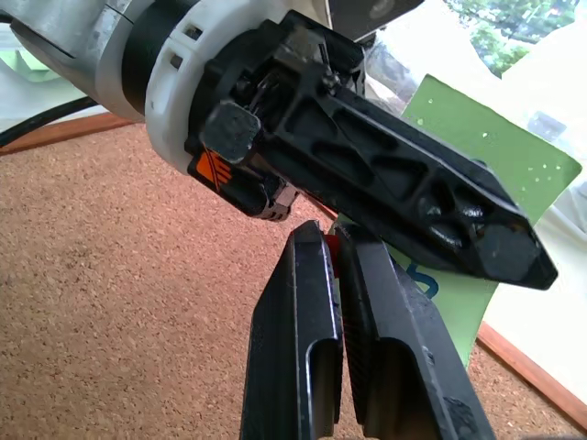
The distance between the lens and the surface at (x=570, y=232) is 0.32 m.
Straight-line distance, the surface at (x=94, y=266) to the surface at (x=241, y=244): 0.09 m.
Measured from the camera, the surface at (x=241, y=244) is 0.24 m away.
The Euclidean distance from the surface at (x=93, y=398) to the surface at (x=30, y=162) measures 0.16 m.
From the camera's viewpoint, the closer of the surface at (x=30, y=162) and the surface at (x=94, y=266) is the surface at (x=94, y=266).
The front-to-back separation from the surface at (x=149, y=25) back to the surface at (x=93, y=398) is 0.06 m.
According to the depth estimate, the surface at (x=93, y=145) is 0.26 m from the camera.
